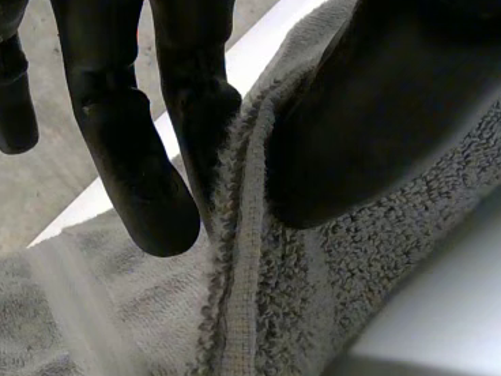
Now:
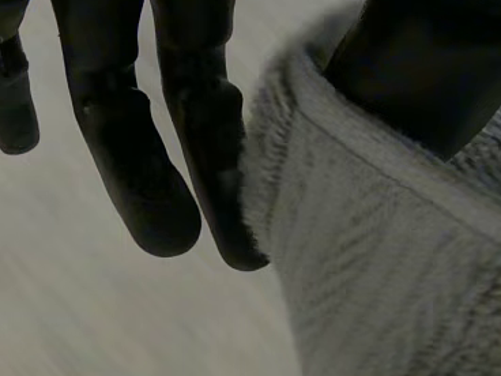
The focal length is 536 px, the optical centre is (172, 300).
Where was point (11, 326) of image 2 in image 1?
out of view
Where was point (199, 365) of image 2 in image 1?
out of view
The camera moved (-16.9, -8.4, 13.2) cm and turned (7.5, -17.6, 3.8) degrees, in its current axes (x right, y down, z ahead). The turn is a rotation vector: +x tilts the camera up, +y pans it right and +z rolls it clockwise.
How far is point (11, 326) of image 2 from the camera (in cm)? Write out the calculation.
Same point in image 1: out of view, so can't triangulate
Depth ≈ 51.4 cm
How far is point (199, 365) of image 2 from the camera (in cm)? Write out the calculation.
Same point in image 1: out of view, so can't triangulate
Depth ≈ 55.0 cm
